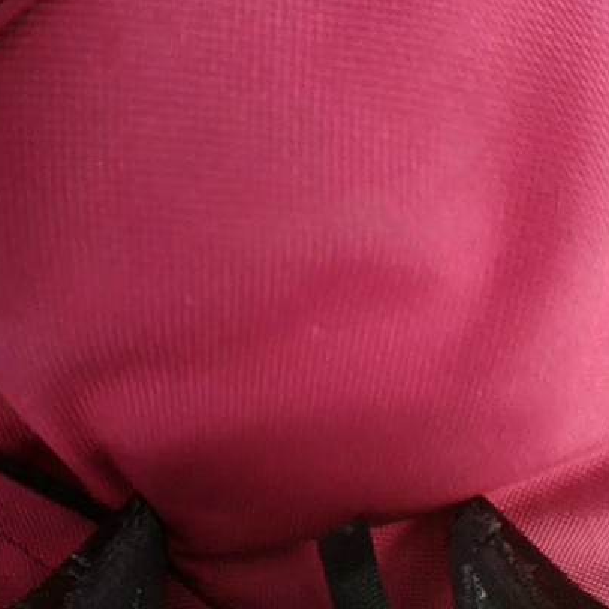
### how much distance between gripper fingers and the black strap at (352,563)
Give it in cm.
approx. 1.2 cm

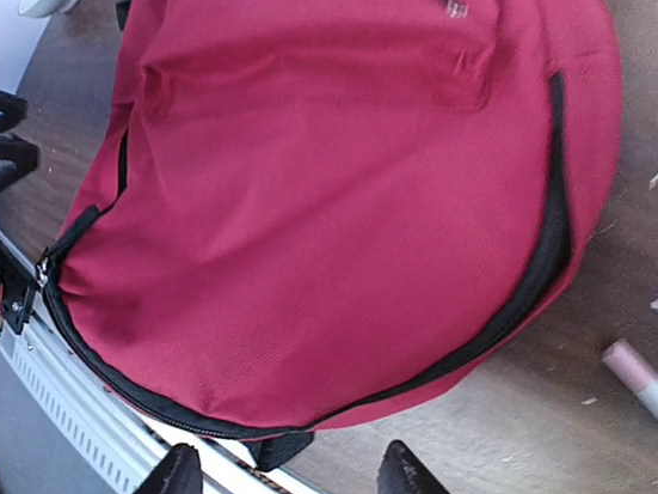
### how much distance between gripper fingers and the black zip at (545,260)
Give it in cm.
approx. 12.7 cm

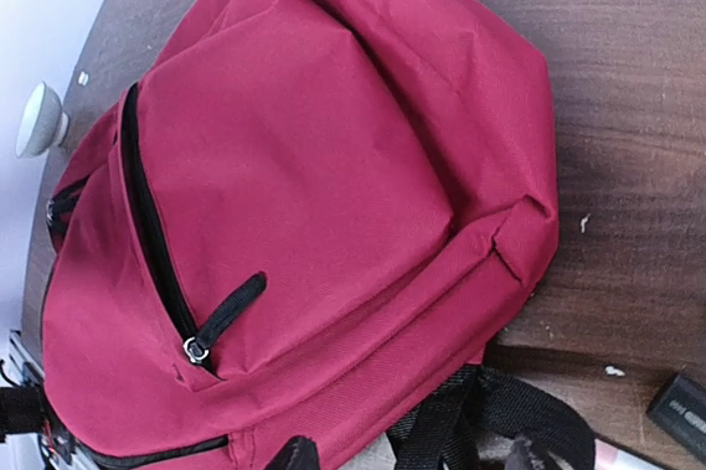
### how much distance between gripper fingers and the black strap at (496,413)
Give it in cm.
approx. 7.2 cm

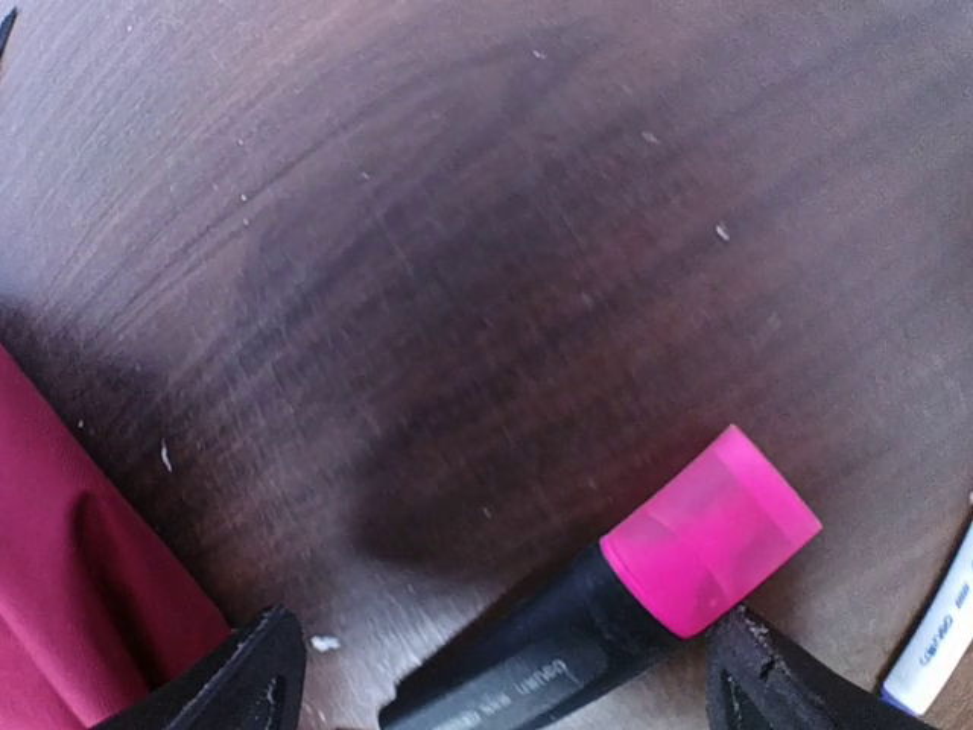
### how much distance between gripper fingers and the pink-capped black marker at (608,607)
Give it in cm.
approx. 2.3 cm

